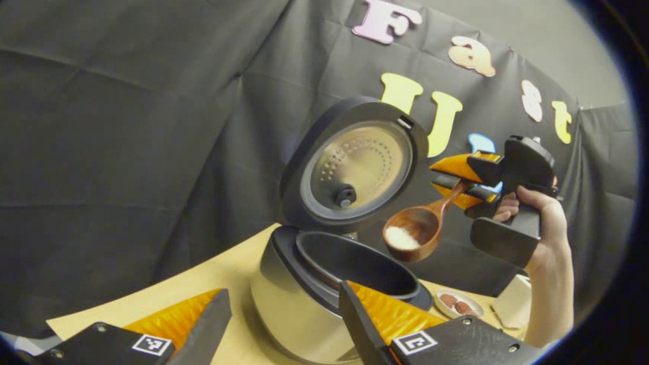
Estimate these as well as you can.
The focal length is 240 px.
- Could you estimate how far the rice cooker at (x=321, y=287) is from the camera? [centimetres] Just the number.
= 24.9
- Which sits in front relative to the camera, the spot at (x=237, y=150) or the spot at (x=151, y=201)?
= spot at (x=151, y=201)
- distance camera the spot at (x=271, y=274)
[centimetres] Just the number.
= 28.9
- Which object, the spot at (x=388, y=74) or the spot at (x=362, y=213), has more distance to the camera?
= spot at (x=388, y=74)
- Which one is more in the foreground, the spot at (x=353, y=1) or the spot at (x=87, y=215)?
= spot at (x=87, y=215)
